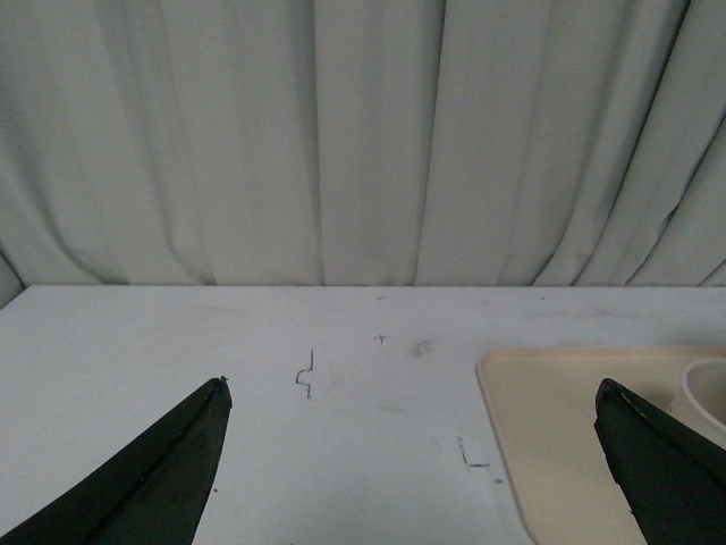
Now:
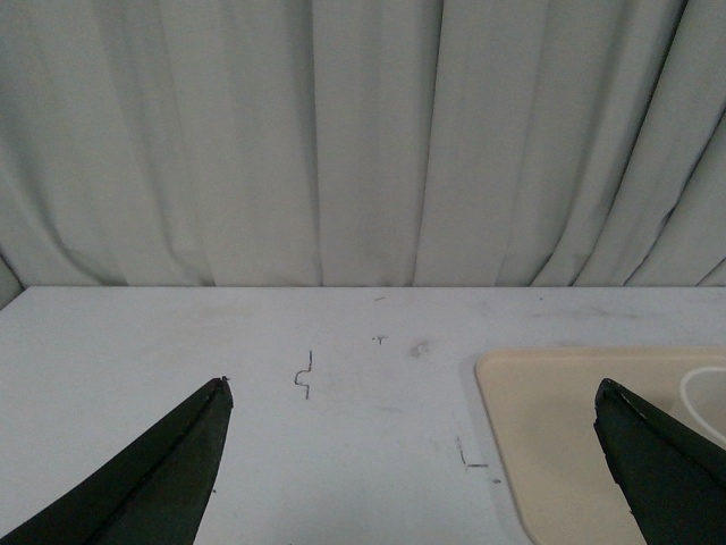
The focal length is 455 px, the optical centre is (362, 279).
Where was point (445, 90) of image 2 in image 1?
[447, 89]
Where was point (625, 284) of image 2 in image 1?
[627, 284]
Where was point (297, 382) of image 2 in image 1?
[298, 381]
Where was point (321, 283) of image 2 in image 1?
[322, 282]
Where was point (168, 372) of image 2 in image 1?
[169, 371]
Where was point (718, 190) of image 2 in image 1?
[720, 190]
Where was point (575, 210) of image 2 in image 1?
[577, 210]
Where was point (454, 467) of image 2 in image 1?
[455, 466]
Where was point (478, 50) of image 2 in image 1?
[480, 49]
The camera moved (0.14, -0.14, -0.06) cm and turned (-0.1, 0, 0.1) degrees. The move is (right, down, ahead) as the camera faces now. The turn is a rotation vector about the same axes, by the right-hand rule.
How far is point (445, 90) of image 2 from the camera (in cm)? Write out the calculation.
Match in image 1: (447, 89)
Lens distortion: small
Corrected for the turn = (447, 89) rotated by (0.1, 0, -0.1) degrees = (447, 88)
Parallax in x = 447 - 445 = 2 px, too small to triangulate
Depth by eye ≈ 43.2 cm
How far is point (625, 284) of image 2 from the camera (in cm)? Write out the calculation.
Match in image 1: (627, 284)
Lens distortion: small
Corrected for the turn = (627, 284) rotated by (0.1, 0, -0.1) degrees = (627, 283)
Parallax in x = 627 - 625 = 2 px, too small to triangulate
Depth by eye ≈ 61.1 cm
